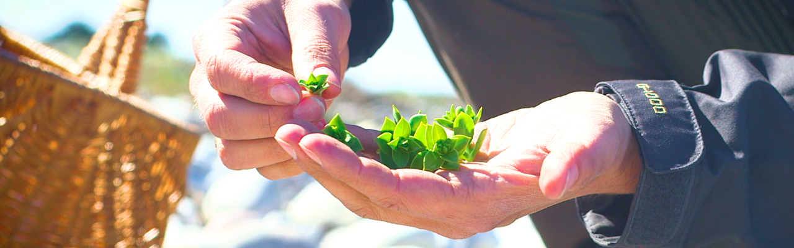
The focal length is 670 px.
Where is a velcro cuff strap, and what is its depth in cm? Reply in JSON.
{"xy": [659, 121], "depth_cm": 36.4}
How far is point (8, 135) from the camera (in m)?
0.497
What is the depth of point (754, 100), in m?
0.379
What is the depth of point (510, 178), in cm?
33.0
